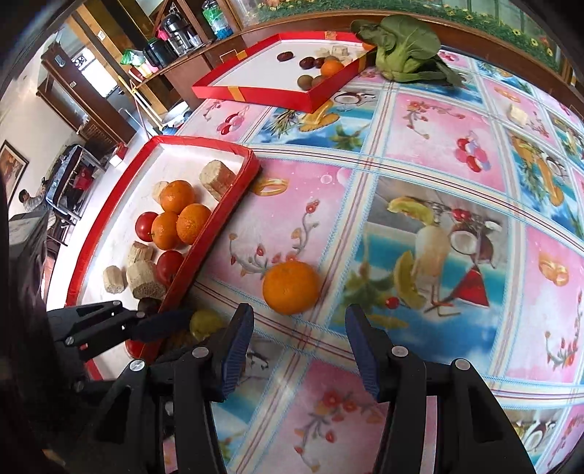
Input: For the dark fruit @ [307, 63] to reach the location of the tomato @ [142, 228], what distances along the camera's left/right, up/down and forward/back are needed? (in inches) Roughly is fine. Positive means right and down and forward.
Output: -7, +10, -3
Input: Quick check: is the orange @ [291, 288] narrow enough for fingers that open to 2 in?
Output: Yes.
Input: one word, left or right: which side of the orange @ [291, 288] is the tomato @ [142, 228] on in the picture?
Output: left
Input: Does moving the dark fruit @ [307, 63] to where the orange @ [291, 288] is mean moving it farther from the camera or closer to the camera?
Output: closer
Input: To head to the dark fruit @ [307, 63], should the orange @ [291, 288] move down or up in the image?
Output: up
